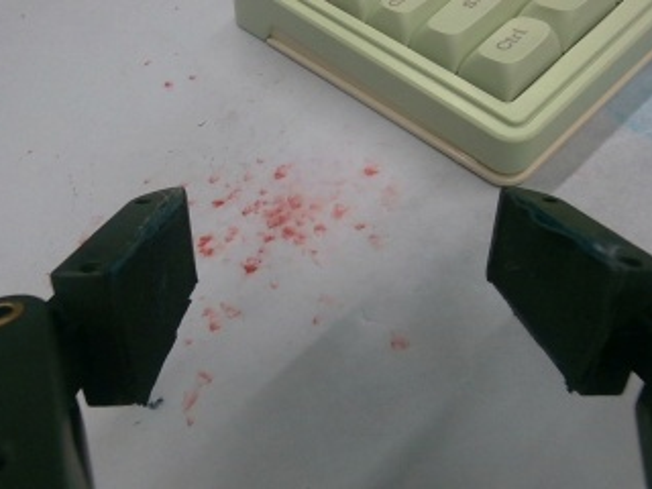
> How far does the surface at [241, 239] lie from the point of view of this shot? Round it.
The depth is 15 cm.
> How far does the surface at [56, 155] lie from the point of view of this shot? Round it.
The depth is 19 cm.
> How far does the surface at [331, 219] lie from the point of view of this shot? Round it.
The depth is 14 cm.
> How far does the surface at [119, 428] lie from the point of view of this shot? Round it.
The depth is 13 cm.
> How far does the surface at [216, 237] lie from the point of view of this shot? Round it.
The depth is 15 cm.
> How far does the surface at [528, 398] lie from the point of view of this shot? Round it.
The depth is 10 cm.
